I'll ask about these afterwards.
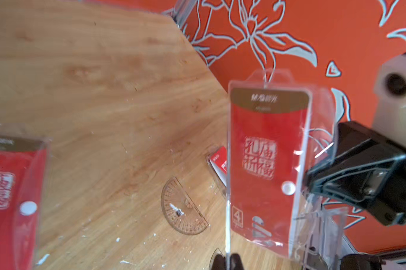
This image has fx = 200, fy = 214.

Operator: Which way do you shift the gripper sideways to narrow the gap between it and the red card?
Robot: right
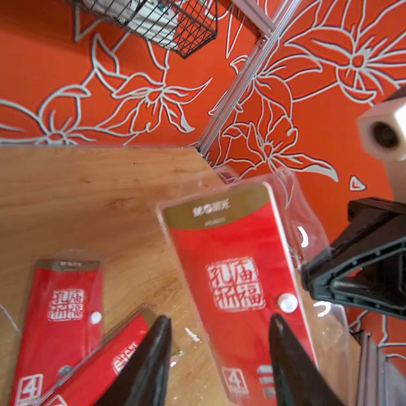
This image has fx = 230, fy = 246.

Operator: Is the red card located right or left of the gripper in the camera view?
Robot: left
